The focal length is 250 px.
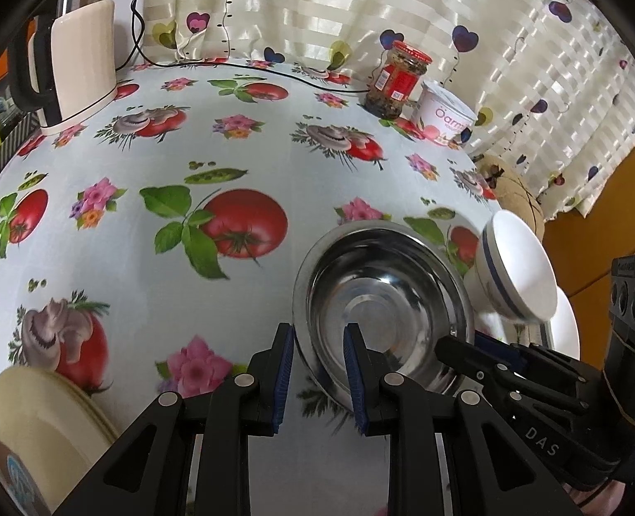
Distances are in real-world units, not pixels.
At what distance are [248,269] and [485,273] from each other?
0.18 meters

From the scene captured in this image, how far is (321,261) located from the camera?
5.81 inches

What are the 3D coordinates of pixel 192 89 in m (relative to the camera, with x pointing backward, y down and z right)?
(-0.273, -0.243, -0.178)

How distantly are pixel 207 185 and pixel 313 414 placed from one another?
7.48 inches

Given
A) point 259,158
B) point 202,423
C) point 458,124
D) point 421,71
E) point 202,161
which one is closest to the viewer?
point 202,423

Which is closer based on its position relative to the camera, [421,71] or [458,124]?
[421,71]

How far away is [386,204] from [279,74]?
324 mm

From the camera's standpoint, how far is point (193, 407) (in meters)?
0.07

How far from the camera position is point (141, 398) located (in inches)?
4.19

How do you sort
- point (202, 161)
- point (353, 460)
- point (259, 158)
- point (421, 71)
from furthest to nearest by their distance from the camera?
1. point (421, 71)
2. point (259, 158)
3. point (202, 161)
4. point (353, 460)

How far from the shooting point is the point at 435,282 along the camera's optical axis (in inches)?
6.95

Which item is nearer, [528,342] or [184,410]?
[184,410]

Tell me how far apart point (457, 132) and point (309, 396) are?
0.45m

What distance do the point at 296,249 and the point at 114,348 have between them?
14.8 centimetres

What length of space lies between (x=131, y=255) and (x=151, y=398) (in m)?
0.10

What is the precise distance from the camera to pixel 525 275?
0.20m

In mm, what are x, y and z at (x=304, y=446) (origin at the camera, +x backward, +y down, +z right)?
(-122, 113, -8)

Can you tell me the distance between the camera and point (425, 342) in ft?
0.55

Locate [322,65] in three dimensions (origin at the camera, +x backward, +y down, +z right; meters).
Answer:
(-0.394, -0.379, 0.010)

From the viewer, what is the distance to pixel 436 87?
348 millimetres

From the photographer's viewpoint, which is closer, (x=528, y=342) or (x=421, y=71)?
(x=528, y=342)

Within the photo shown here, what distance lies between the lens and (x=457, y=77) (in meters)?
0.37

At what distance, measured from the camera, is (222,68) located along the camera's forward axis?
33.1cm
